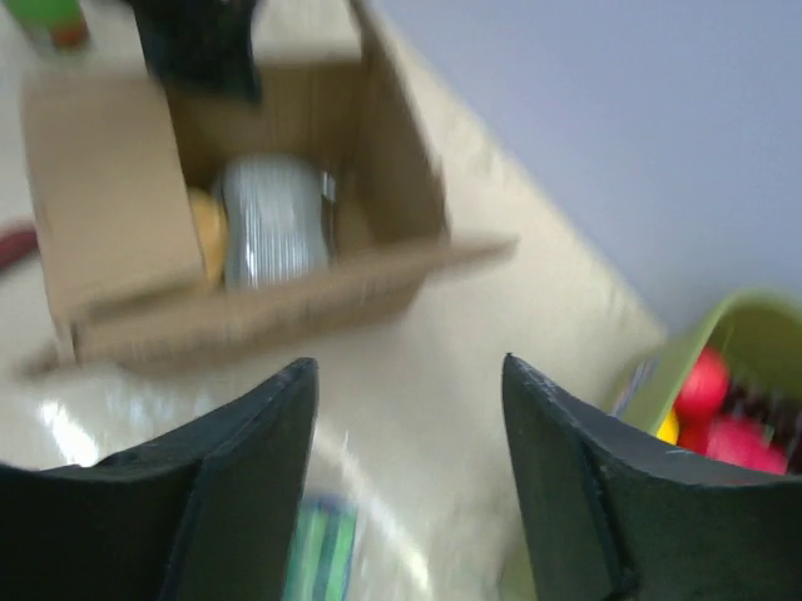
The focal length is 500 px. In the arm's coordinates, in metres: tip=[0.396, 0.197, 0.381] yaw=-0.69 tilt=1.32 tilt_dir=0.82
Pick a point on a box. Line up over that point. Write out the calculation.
Box: pixel (118, 144)
Where the gripper would land: (323, 482)
Gap right in the picture ~ -0.170 m
Gap up in the picture ~ 0.198 m
Picture right, in the arm's axes = (cos(yaw), sin(yaw)) = (cos(-0.69), sin(-0.69)) = (0.771, -0.637)
Picture up, in the arm's axes = (-sin(yaw), cos(yaw)) = (0.637, 0.771)
Move = gap right * picture right + gap up * picture up = -0.170 * (0.771, -0.637) + 0.198 * (0.637, 0.771) = (-0.005, 0.261) m
Target = tip + move = (0.396, 0.197) + (-0.005, 0.261) = (0.391, 0.458) m
Distance to move = sqrt((-0.005)**2 + 0.261**2) = 0.261 m
Lined up to begin with (within 0.02 m)? 0.261 >= 0.02, so no
